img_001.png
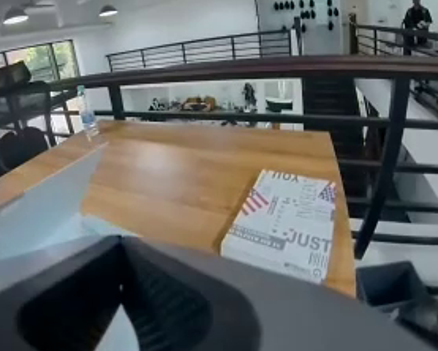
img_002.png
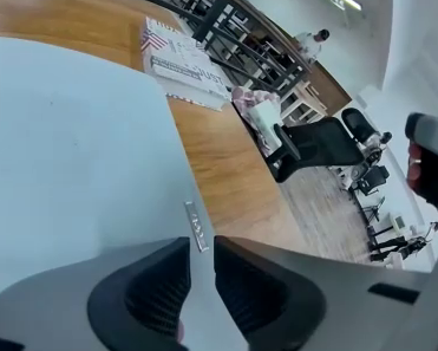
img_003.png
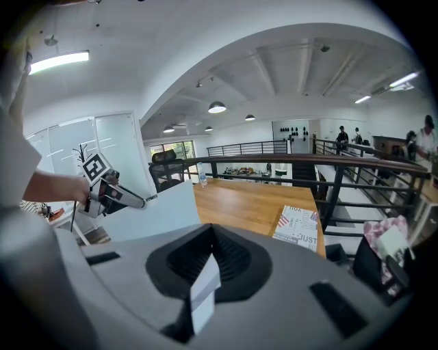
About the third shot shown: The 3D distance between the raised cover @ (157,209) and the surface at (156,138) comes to five hundred seventy centimetres.
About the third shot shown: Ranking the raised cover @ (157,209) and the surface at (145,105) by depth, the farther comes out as the surface at (145,105).
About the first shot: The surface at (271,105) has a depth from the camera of six hundred sixty-five centimetres.
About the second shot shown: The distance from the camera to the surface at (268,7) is four hundred twenty-seven centimetres.
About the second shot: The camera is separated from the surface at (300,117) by four hundred thirty-seven centimetres.
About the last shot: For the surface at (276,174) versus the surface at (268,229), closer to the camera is the surface at (268,229).
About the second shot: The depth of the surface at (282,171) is one hundred thirteen centimetres.
